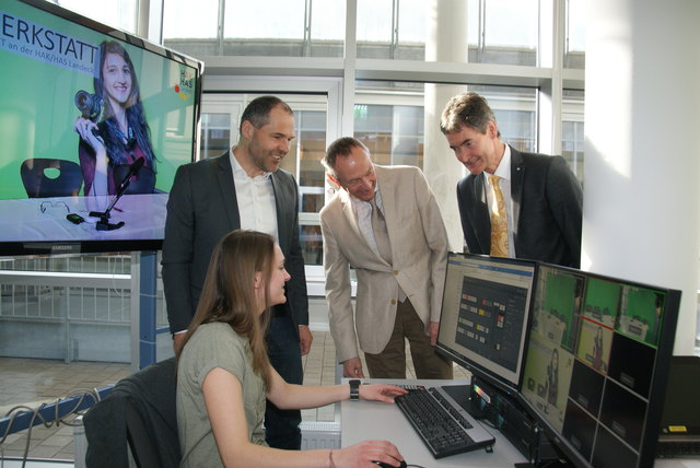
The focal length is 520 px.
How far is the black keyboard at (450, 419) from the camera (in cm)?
133.4
